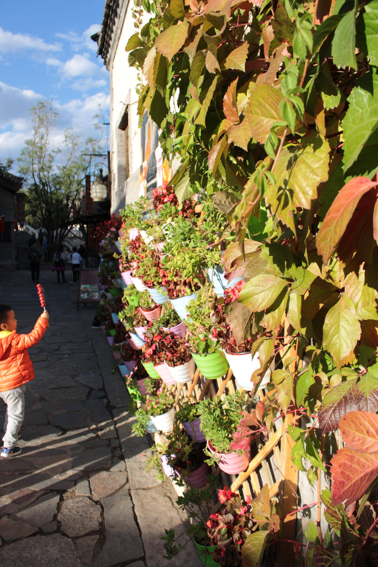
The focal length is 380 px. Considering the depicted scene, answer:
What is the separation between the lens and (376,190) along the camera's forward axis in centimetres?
56

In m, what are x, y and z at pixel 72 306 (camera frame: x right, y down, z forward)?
(-3.19, 0.64, 10.31)

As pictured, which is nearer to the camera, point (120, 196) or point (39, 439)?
point (39, 439)

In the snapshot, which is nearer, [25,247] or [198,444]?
[198,444]

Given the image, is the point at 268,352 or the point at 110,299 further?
the point at 110,299

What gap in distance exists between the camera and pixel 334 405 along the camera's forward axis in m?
0.74

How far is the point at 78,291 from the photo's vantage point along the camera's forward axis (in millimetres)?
11195

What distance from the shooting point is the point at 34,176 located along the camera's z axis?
26109mm

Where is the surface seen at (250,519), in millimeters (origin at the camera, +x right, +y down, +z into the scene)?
(261, 1009, 1606)

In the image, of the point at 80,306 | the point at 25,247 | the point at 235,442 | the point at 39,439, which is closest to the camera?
the point at 235,442

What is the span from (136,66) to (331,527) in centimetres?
160

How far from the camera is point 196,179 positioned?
137 centimetres

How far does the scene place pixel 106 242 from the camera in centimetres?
536

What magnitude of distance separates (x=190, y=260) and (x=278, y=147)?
3.23 ft

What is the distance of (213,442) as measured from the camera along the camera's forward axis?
1750 mm

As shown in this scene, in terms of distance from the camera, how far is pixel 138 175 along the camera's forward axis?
497 centimetres

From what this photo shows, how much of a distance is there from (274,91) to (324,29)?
0.14 metres

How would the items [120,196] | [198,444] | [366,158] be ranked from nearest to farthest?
[366,158] → [198,444] → [120,196]

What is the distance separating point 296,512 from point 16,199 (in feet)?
85.5

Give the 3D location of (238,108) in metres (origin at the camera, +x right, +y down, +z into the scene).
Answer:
(0.12, -0.44, 0.95)

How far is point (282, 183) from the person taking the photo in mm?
595

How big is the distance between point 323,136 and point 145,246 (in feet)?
6.93

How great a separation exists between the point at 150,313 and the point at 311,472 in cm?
211
